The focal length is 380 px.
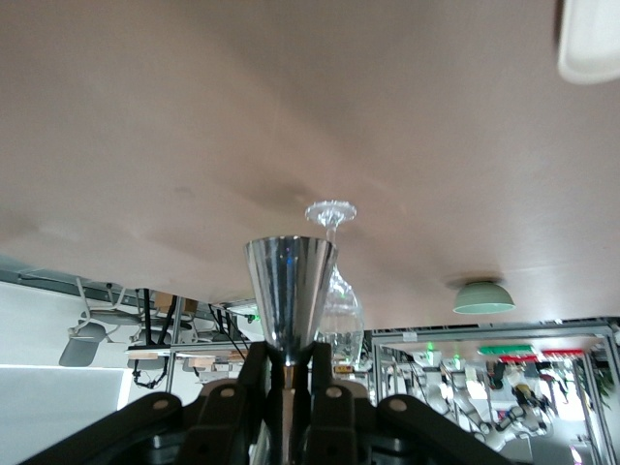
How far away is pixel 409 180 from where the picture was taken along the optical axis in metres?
0.43

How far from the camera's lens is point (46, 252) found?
67.5 cm

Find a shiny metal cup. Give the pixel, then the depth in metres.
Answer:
(290, 291), 0.142 metres

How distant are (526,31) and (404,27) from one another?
8.0 cm

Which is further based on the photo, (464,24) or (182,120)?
(182,120)

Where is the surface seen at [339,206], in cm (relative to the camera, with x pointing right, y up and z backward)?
(3.4, 3.9, -48.7)

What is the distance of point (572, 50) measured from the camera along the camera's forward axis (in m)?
0.25

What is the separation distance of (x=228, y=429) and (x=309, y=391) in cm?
5.4

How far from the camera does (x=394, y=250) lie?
0.65 m

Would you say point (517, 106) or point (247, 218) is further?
point (247, 218)

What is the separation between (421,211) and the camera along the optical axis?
50.2 cm

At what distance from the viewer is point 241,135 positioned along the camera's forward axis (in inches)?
13.70

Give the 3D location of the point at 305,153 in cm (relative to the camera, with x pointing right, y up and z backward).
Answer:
(-0.7, 8.3, -37.7)

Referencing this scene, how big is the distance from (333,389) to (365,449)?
19 mm

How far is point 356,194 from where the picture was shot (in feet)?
1.50

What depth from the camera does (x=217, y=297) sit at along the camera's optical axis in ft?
3.44

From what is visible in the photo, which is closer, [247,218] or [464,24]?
[464,24]

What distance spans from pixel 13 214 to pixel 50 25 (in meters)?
0.39
